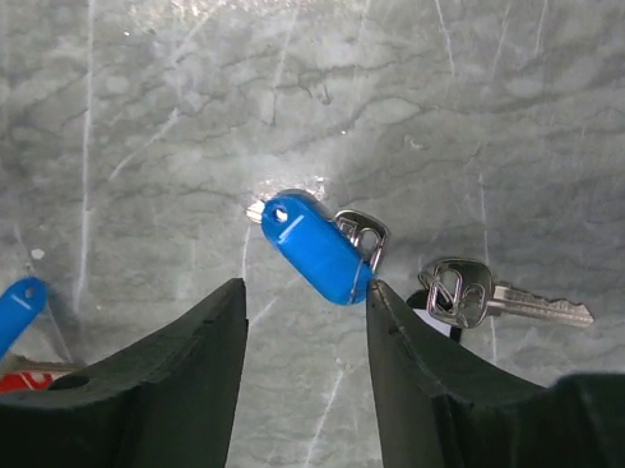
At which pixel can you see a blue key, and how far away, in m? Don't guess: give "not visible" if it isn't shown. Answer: (x=315, y=260), 0.18 m
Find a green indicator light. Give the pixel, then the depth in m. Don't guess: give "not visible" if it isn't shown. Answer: not visible
